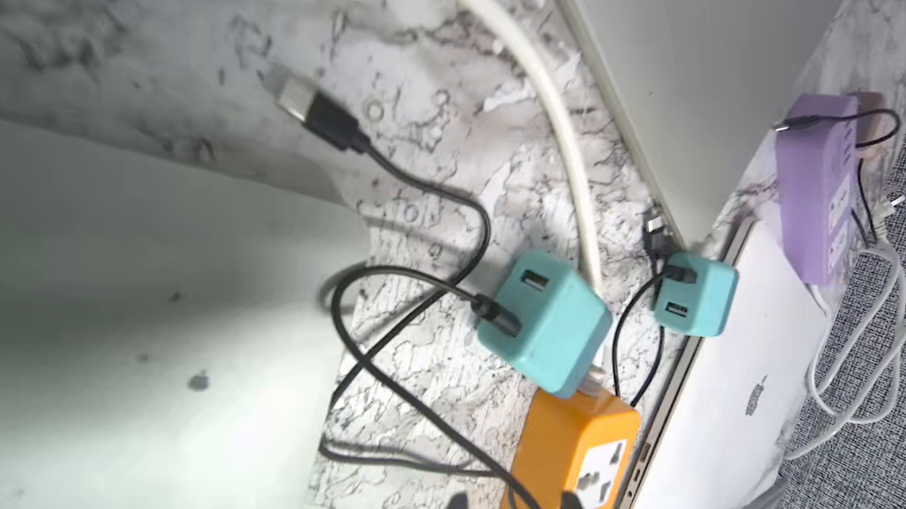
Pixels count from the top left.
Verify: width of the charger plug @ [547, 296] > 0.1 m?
nope
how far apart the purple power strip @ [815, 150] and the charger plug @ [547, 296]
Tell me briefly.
Around 0.243 m.
